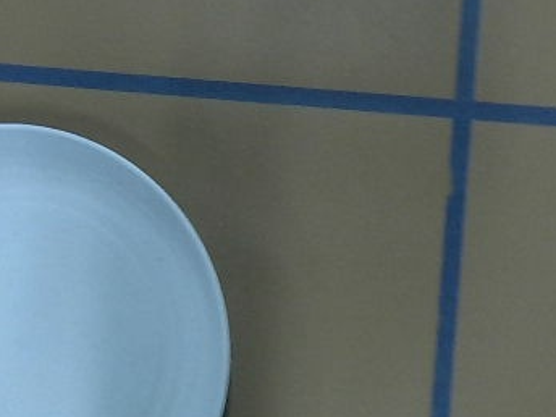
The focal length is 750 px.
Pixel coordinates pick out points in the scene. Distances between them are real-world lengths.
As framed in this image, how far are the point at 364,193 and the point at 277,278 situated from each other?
0.066 meters

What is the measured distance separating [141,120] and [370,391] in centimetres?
19.2

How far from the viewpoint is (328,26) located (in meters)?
0.408

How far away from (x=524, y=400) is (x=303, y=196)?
15.7 cm

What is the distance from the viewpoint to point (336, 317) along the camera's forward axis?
39.8cm

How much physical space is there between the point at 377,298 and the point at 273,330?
0.058 metres

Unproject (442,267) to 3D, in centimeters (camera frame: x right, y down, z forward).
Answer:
(8.6, 3.1, 39.7)

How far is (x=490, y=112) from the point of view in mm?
402

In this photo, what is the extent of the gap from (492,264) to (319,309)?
9.4 centimetres

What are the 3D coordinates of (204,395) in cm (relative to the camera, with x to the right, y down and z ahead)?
(-3.8, 9.7, 38.5)

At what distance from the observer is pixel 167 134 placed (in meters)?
0.409

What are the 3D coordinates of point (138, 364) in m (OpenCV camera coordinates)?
(-0.075, 0.084, 0.399)

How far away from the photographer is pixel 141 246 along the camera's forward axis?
15.65 inches

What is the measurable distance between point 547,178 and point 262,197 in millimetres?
150

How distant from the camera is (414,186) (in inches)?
15.76

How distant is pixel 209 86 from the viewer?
1.341 feet

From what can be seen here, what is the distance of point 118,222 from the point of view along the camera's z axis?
399 millimetres

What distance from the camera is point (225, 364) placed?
37.7 cm
